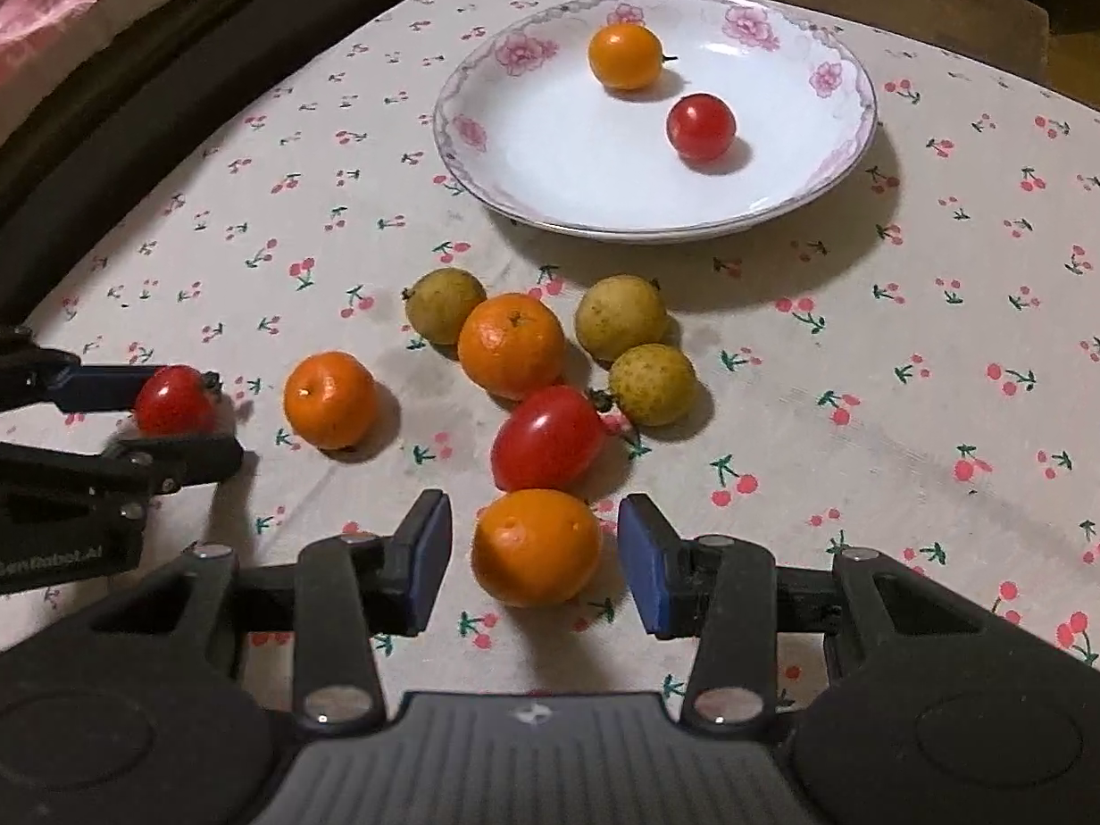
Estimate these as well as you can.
right or left: where does the round tomato at 176,400 have to go to get to the white floral plate at 562,154?
=> Right.
Toward the white floral plate at 562,154, does the round tomato at 176,400 need to move up or down in the image?
=> Up.
To end up at the round tomato at 176,400, should the red tomato at 553,436 be nudged left or right?
=> Left.
Does moving the white floral plate at 562,154 to where the red tomato at 553,436 is mean moving it farther from the camera or closer to the camera?
=> Closer.
if the fingers only open to 5 cm, is the red tomato at 553,436 too wide for them? (yes/no)
=> No.
